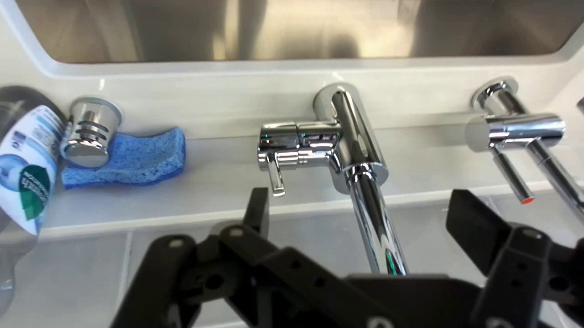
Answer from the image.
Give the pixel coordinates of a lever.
<275, 176>

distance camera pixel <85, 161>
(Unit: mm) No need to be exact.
307mm or so.

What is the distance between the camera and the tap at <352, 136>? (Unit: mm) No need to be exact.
Approximately 319mm.

